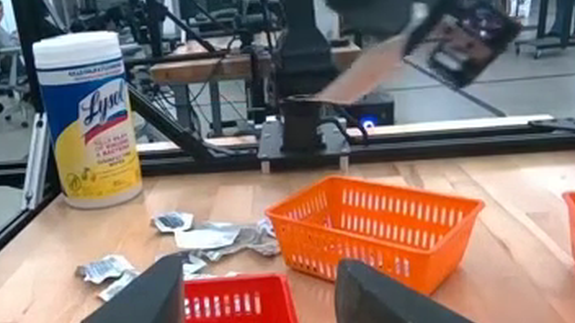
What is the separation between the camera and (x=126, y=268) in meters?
0.535

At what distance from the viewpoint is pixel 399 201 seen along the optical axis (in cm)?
56.3

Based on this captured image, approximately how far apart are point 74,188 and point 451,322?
0.701 metres

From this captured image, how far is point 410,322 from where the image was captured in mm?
76

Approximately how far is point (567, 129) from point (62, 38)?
770 mm

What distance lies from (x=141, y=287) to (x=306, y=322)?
381 millimetres

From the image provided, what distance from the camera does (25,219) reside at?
0.676 m

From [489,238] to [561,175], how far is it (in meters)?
0.242

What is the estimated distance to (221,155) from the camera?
0.849 metres

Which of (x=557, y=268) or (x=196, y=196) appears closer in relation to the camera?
(x=557, y=268)

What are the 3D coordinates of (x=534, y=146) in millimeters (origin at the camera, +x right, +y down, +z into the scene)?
(373, -21, 876)

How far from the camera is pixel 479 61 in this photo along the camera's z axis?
398 mm

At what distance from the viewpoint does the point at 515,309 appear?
1.490 ft

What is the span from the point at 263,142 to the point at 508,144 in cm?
37.6

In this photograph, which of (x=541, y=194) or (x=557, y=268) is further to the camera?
(x=541, y=194)

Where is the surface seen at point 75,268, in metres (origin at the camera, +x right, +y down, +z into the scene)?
(-0.231, 0.117, 0.546)

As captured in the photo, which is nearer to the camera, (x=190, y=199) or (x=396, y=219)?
(x=396, y=219)

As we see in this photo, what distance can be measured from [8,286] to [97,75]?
28.7 centimetres

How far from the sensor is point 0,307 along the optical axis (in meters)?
0.470

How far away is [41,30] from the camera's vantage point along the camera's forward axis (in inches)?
28.14

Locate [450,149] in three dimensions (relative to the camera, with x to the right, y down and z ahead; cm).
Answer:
(24.7, -1.7, 87.2)
